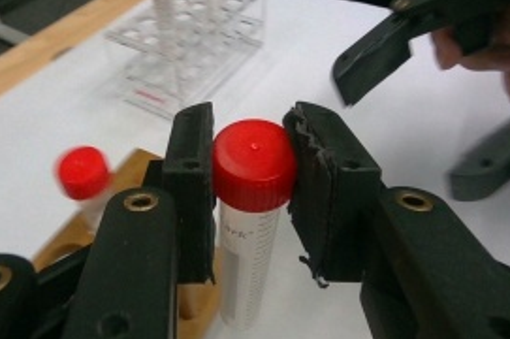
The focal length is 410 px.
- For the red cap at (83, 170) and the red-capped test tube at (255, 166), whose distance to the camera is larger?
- The red cap.
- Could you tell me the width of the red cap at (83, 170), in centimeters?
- 1.9 centimeters.
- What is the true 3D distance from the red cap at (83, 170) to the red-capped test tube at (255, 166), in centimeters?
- 10.0 centimeters.
